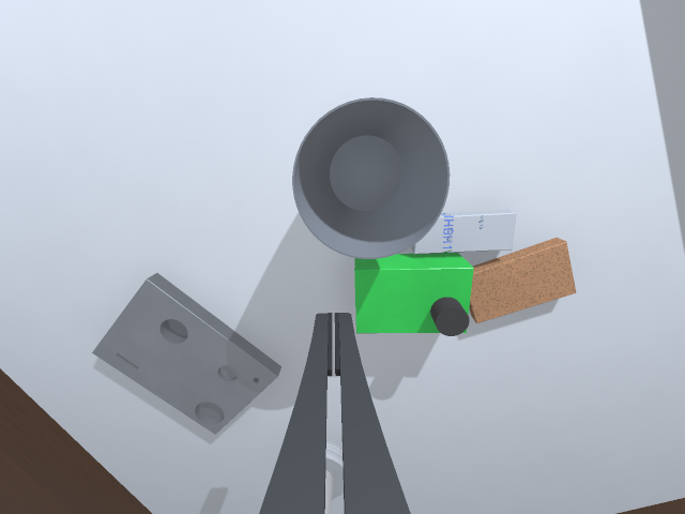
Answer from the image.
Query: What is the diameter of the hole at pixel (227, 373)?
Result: 2.3 cm.
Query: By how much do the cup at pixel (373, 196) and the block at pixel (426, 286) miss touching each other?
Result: 3.6 cm.
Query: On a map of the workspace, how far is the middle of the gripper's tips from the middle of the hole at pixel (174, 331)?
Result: 21.5 cm.
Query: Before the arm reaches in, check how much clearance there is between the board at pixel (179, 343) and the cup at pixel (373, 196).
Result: 18.7 cm.
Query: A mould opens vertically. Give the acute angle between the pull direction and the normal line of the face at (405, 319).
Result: 0°.
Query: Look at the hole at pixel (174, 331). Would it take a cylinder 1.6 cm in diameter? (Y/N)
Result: Y.
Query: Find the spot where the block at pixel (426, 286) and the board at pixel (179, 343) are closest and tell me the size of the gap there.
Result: 11.7 cm.
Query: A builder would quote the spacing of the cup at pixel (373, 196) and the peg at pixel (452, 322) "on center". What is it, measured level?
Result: 13.9 cm.
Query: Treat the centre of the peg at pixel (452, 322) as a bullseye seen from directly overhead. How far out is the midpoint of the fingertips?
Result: 10.8 cm.
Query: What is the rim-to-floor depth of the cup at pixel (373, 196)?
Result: 10.4 cm.
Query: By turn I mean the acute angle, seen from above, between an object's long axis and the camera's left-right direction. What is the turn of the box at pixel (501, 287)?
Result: 23°.
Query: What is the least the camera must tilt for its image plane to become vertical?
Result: 71°.
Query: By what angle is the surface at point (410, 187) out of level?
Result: 79°.
